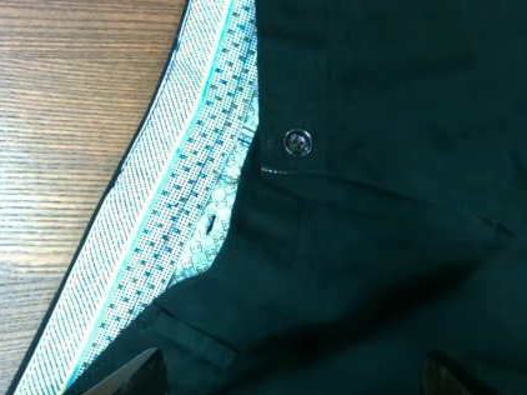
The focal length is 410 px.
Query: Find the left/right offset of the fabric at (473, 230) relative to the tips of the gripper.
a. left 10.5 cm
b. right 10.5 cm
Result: b.
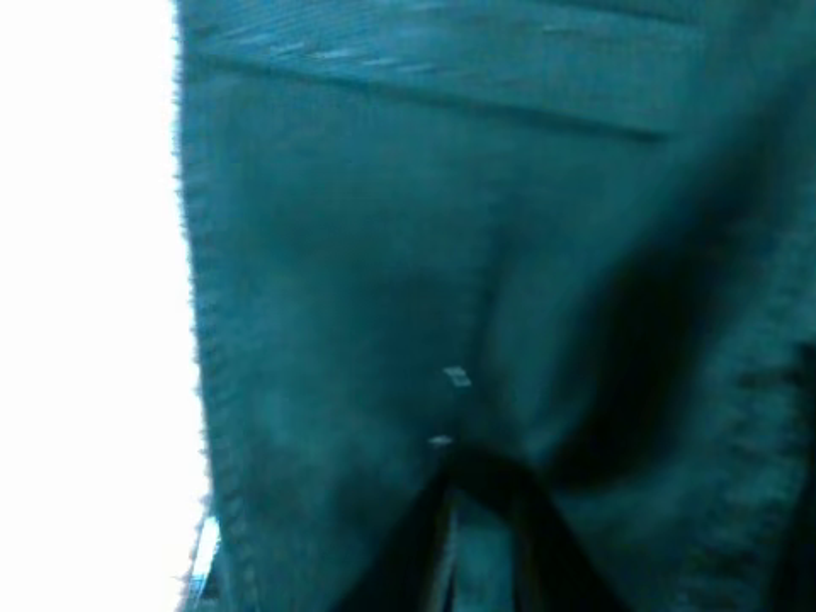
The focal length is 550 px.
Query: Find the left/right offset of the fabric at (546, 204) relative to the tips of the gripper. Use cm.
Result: right 1.2 cm
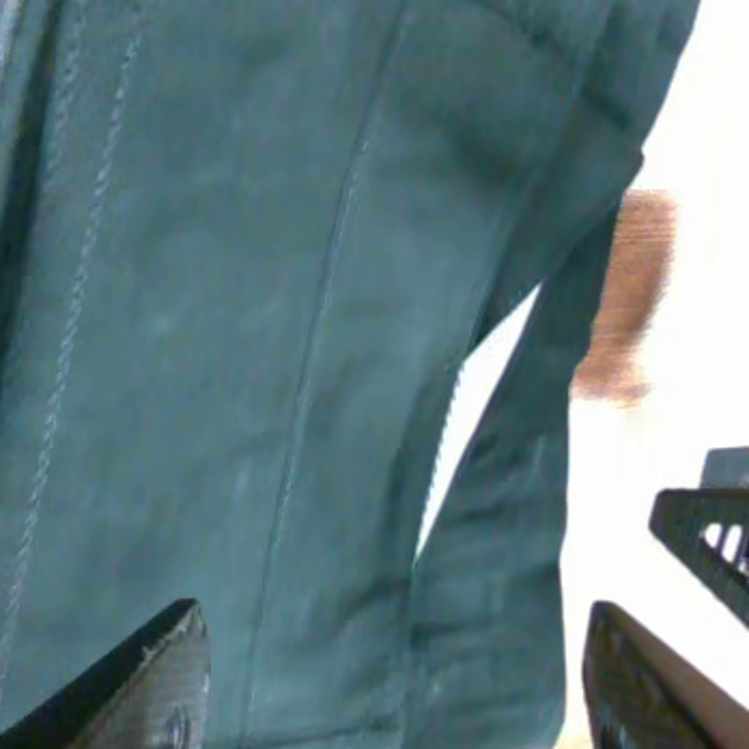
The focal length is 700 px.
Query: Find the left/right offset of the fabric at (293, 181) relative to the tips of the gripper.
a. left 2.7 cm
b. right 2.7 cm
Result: a.
